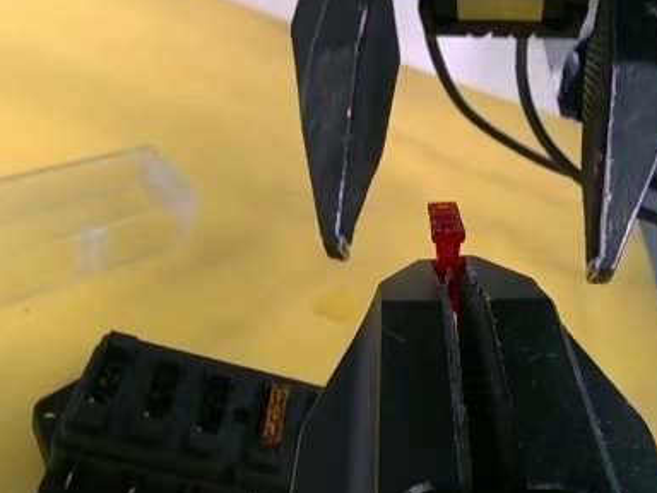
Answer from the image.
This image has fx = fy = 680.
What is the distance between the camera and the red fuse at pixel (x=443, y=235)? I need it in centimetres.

The red fuse at pixel (x=443, y=235) sits about 9.4 cm away.

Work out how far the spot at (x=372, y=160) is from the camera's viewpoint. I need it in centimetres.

It's 12.6 cm away.

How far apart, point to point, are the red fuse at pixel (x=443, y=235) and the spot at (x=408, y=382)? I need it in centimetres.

My estimate is 3.3 cm.

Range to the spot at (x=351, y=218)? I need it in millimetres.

113 mm from the camera.

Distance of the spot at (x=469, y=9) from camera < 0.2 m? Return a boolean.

True

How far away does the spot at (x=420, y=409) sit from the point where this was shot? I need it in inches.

That's 2.5 in.

